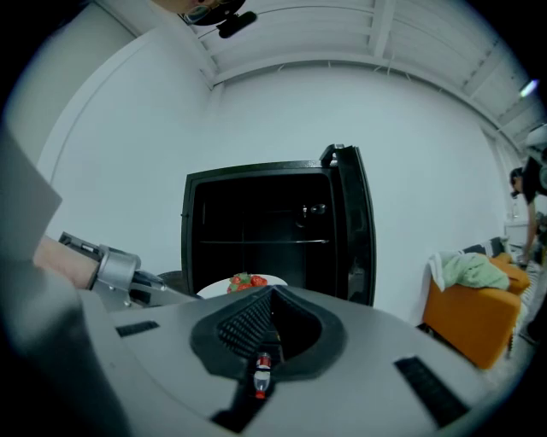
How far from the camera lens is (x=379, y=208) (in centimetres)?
66.5

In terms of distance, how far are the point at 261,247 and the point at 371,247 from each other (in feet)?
1.43

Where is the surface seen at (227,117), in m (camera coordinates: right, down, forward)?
(-0.440, -0.976, 0.993)

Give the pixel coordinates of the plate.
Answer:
[215, 289]

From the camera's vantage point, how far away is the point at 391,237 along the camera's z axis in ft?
2.08

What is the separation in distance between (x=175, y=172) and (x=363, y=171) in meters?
1.13

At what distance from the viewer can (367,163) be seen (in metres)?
0.71

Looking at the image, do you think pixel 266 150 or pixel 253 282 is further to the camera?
pixel 266 150

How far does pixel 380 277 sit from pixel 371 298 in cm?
69.2

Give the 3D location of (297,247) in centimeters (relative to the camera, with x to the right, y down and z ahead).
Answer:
(9.9, 11.7, 53.2)

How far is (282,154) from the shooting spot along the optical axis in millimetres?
837

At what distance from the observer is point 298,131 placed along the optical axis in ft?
2.75

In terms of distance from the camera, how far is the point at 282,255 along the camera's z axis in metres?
0.54

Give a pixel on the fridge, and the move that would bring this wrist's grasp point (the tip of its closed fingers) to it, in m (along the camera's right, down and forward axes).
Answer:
[256, 213], offset (-0.072, -0.082, 0.469)

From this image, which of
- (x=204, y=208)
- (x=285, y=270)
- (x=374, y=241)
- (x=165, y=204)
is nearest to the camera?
(x=374, y=241)

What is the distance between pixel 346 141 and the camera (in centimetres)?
75.6

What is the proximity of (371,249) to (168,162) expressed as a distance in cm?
118.5

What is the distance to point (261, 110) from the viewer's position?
935 millimetres

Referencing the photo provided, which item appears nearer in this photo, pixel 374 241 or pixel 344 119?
pixel 374 241
